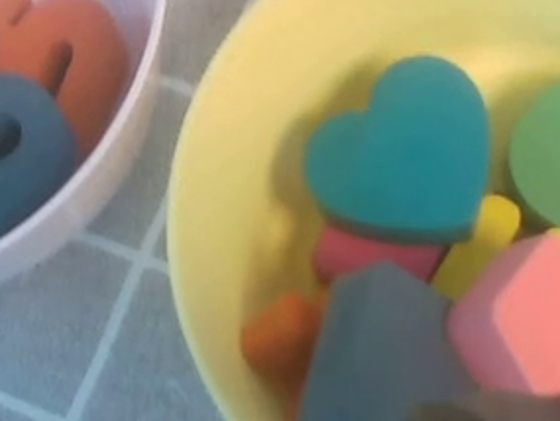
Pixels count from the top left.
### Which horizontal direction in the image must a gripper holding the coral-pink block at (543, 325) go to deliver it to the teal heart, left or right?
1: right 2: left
2

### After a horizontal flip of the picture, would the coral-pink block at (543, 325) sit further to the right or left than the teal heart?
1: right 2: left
2

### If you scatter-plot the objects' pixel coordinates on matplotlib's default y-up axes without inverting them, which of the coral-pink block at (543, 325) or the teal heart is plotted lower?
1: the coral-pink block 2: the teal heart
2

